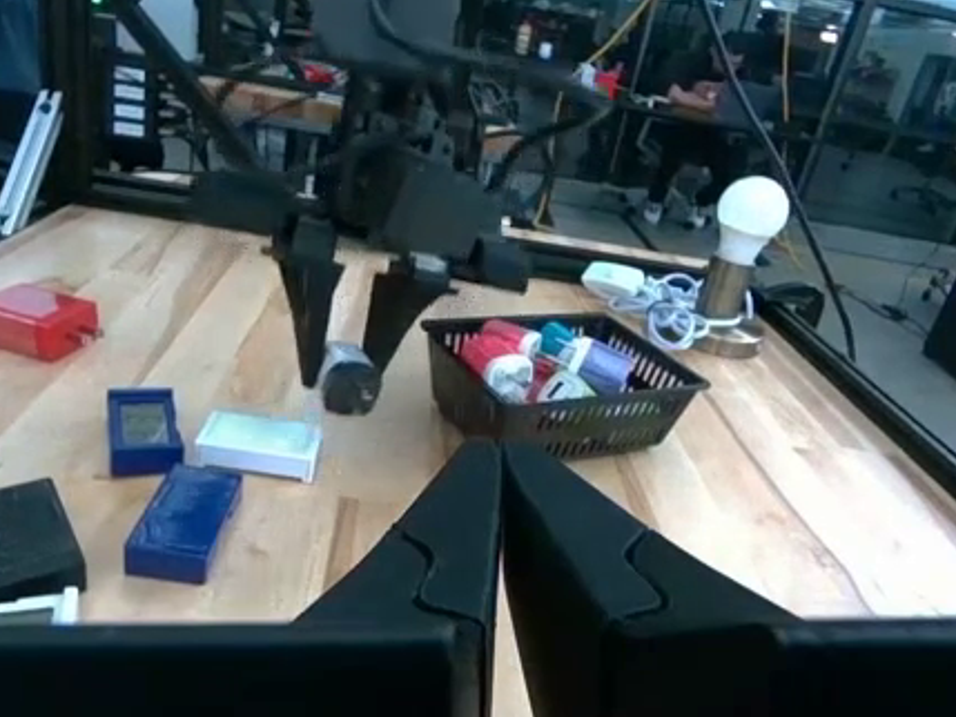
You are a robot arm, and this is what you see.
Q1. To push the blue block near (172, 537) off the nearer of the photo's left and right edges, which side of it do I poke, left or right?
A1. right

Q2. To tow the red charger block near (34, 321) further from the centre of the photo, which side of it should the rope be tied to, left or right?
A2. left

